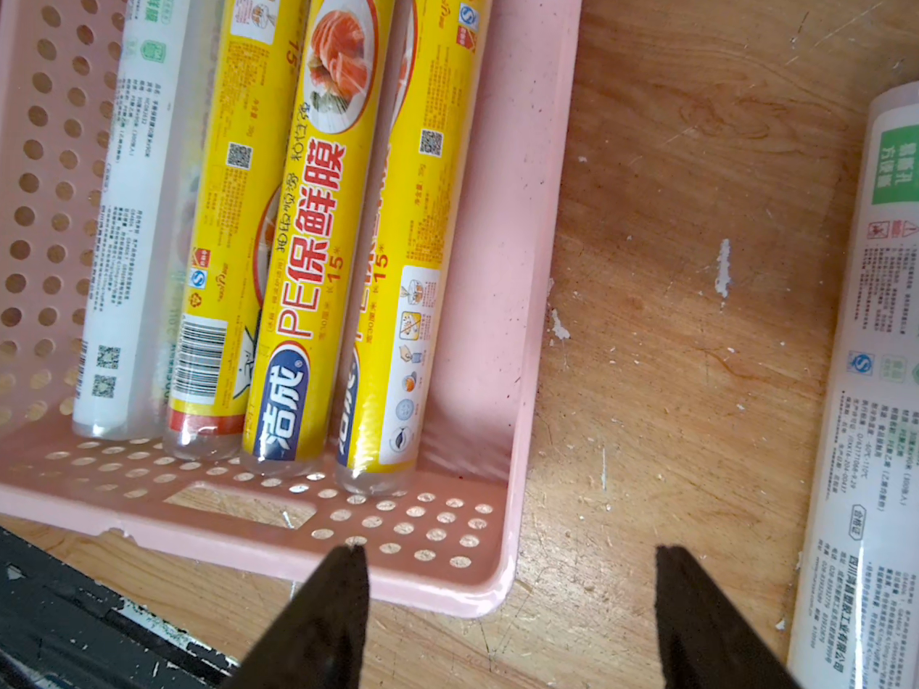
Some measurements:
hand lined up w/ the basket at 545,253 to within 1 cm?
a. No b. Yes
a
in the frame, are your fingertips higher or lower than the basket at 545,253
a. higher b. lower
b
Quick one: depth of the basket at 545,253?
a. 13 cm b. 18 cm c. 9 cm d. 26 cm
b
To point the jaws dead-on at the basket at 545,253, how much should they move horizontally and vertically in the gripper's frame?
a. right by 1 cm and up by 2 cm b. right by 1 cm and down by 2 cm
a
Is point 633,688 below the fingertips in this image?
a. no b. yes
b
